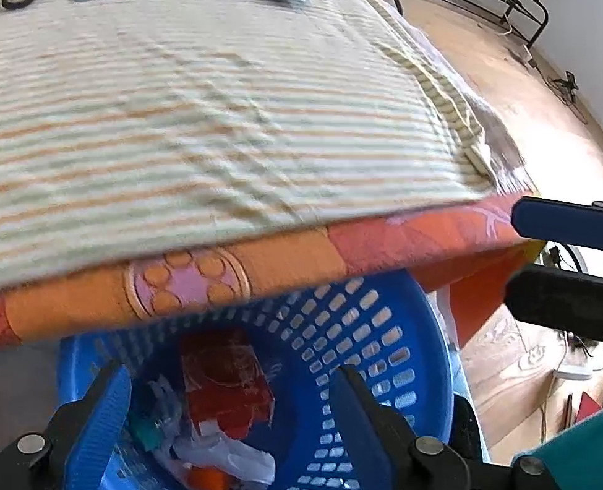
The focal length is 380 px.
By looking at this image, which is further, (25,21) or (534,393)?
(534,393)

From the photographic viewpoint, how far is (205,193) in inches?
6.97

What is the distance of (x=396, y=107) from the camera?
0.929 feet

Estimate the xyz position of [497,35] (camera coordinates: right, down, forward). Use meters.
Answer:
(1.301, -1.309, 1.913)

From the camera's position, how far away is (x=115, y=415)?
0.294 feet

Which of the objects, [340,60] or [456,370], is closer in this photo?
[340,60]

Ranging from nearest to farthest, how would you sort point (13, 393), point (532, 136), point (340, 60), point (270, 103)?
point (270, 103), point (340, 60), point (13, 393), point (532, 136)

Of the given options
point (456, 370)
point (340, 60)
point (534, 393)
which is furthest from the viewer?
point (534, 393)

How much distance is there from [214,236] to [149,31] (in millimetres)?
172

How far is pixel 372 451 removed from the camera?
0.080m

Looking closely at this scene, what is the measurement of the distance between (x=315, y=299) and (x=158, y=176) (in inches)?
8.26

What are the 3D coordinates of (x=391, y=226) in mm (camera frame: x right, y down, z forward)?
(54, -11, 222)

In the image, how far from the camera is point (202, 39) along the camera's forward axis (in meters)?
0.238

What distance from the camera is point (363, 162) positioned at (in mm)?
235

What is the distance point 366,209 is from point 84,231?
0.148 meters

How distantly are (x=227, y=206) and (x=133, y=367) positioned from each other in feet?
0.762

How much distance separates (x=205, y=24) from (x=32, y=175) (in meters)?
0.182

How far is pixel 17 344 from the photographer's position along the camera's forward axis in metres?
0.121

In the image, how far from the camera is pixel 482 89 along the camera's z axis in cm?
123.1

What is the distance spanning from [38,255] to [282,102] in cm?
16.8

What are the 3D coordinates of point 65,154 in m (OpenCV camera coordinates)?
(-0.113, -0.047, 0.158)

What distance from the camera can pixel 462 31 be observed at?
5.203ft

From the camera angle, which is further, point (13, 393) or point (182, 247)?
point (13, 393)
